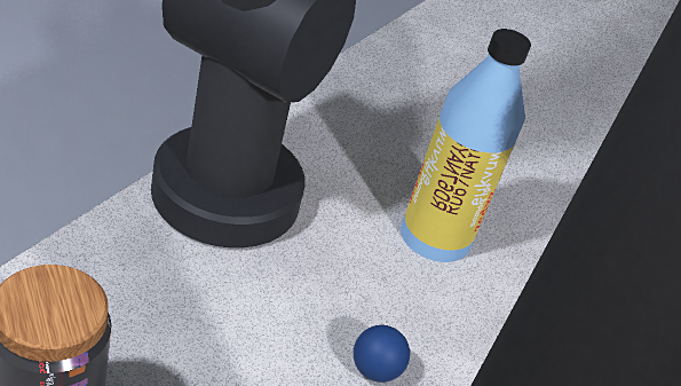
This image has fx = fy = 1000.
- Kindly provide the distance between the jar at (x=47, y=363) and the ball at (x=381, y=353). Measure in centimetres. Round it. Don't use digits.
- Twenty-five centimetres
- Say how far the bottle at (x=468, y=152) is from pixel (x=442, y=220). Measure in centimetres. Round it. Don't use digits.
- Seven centimetres
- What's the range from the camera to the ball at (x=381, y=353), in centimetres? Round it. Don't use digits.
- Seventy-three centimetres
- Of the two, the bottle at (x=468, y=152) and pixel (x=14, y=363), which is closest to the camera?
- Pixel (x=14, y=363)
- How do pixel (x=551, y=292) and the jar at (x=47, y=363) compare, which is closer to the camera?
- Pixel (x=551, y=292)
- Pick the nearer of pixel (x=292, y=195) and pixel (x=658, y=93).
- Pixel (x=658, y=93)
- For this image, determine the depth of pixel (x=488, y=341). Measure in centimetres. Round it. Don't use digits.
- Eighty-one centimetres
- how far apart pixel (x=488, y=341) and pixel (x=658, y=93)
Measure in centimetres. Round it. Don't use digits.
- Fifty centimetres
